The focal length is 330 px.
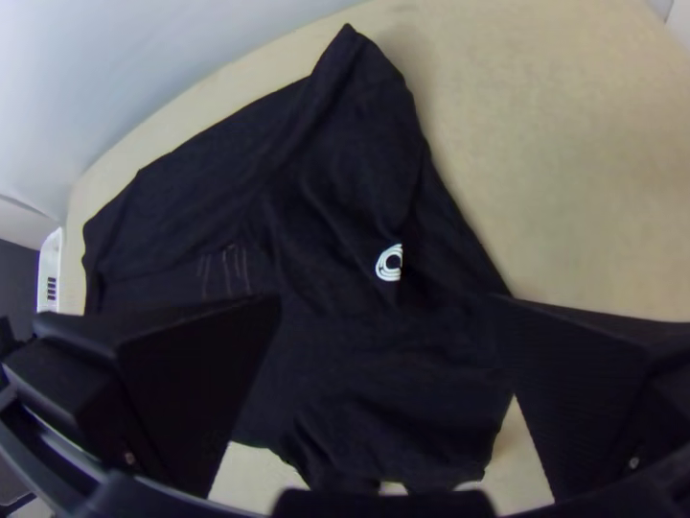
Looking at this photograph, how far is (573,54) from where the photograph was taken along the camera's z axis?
0.21 meters

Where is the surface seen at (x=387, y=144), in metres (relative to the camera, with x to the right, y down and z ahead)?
(0.035, -0.097, 0.266)

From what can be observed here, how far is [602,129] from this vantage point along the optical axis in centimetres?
19.9

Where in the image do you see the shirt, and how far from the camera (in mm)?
(328, 221), 277 mm

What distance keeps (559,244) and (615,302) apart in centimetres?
6.7

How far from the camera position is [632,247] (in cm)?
18.1

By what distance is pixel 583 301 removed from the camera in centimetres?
19.6

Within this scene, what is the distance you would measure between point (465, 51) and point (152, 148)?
1.595 feet

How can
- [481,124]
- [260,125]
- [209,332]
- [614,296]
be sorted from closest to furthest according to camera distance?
[209,332] < [614,296] < [481,124] < [260,125]

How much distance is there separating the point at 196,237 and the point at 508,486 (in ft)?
1.32

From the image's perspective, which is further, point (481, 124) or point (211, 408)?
point (481, 124)

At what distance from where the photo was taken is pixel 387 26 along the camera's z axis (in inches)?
11.97

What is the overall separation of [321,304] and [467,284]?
12.2cm

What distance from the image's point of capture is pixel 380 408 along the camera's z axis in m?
0.24

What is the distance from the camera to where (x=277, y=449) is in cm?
28.3

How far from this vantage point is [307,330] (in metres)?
0.29

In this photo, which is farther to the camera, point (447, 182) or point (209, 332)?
point (447, 182)

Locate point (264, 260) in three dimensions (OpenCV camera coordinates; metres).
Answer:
(-0.078, 0.002, 0.315)
